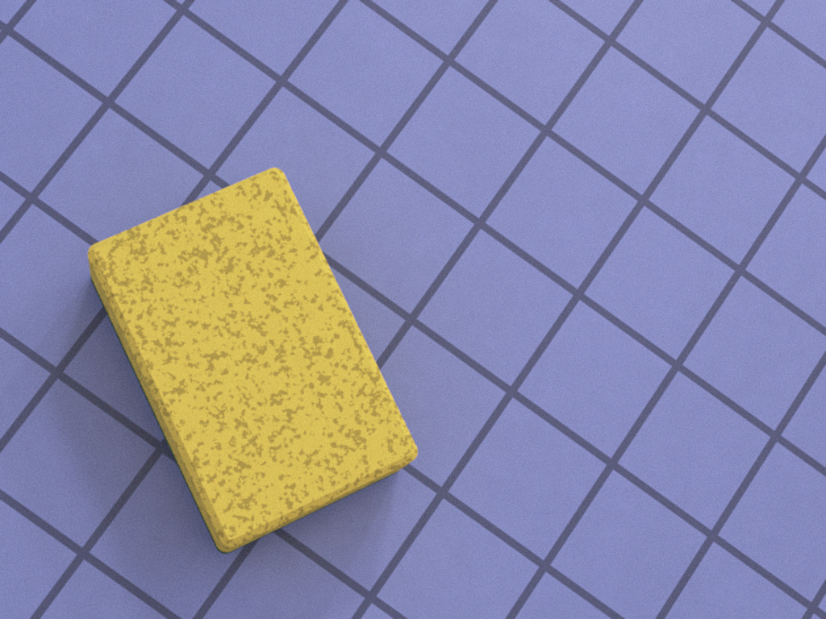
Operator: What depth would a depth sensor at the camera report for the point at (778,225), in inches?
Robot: Roughly 23.7 inches.
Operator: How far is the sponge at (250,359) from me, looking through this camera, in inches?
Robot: About 20.7 inches from the camera.
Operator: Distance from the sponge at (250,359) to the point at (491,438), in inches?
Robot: 3.6 inches or so.
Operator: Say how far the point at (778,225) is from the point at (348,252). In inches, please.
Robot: That's roughly 5.9 inches.
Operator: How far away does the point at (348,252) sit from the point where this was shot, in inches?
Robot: About 22.7 inches.
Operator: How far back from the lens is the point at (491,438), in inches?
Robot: Somewhere near 22.5 inches.
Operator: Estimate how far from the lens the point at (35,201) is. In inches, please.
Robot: 22.2 inches from the camera.
